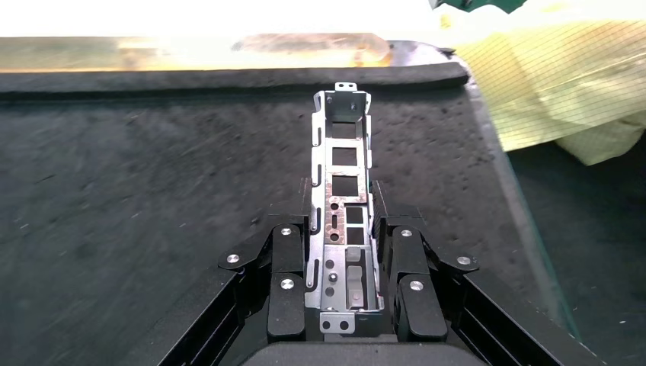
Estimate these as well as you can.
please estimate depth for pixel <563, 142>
13.3 in or so.
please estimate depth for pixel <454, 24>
17.2 in or so.
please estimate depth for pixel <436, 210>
8.8 in or so.
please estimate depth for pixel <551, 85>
12.8 in or so.
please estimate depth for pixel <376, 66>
11.0 in or so.
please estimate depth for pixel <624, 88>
11.6 in or so.
